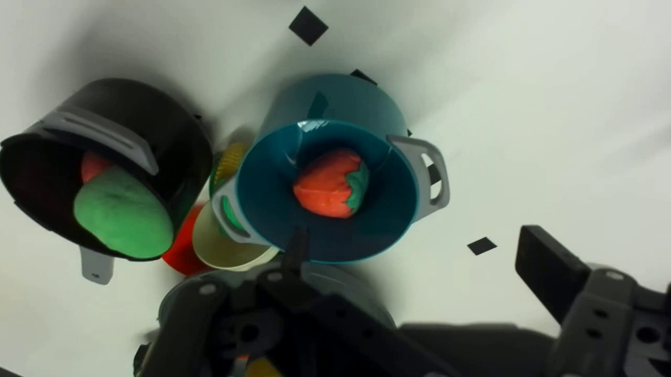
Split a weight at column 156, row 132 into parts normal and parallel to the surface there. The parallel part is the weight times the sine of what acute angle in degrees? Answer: 81
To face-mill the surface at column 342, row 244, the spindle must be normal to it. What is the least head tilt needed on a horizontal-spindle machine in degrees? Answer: 9
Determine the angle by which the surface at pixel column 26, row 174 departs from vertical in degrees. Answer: 29
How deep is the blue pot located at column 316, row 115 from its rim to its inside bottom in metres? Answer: 0.08
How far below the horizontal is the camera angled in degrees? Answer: 52
